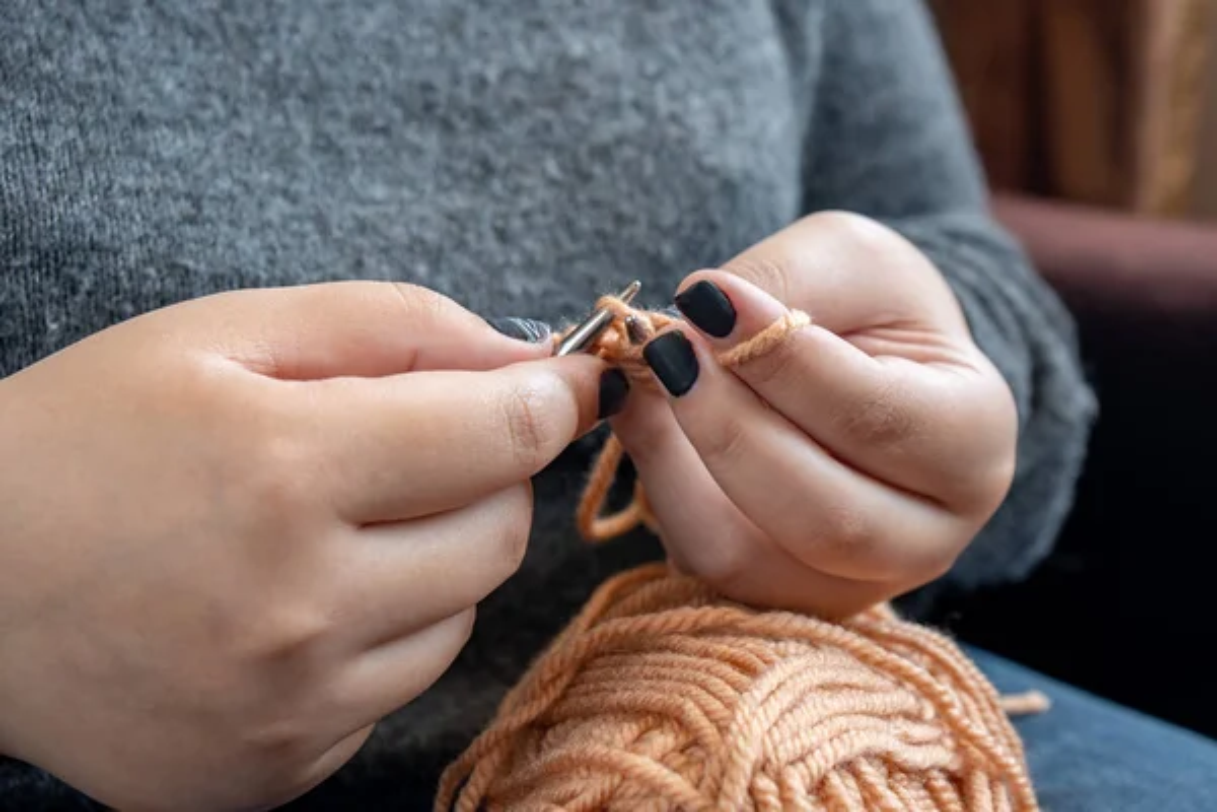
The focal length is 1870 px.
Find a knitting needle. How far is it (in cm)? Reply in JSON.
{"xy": [595, 323], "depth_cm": 43.8}
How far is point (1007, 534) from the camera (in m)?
0.62
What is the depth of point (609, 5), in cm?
56.1
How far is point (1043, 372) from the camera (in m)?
0.61
